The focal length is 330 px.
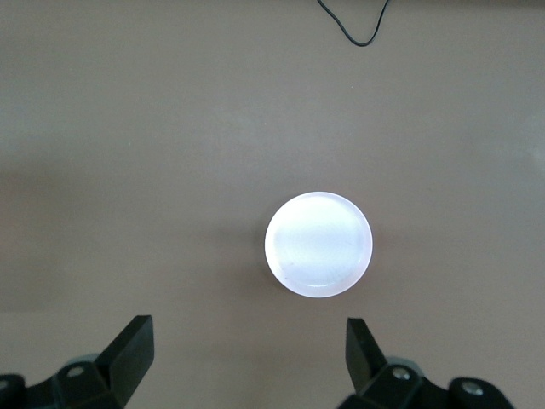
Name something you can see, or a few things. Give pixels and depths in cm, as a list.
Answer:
- white plate (318, 244): 58.2 cm

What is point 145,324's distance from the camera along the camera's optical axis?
0.140 meters

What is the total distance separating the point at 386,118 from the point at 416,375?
1.721 feet

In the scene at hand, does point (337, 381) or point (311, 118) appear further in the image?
point (337, 381)

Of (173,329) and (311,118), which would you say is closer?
(311,118)

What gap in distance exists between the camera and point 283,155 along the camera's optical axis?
1.885 ft

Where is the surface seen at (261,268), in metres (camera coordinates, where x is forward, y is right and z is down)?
(0.593, -0.024, 0.113)

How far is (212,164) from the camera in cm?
57.9

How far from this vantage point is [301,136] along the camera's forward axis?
1.873 feet

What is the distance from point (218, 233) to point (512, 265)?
1.729 feet

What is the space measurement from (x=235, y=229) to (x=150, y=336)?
0.442 metres

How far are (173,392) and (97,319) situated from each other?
0.646ft

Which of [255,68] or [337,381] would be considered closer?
[255,68]

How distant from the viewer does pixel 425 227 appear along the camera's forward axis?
579mm

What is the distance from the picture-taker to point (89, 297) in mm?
605

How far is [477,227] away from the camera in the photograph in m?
0.578

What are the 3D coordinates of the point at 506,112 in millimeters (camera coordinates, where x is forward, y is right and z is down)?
(559, 397, -161)

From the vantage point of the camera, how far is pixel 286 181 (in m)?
0.578
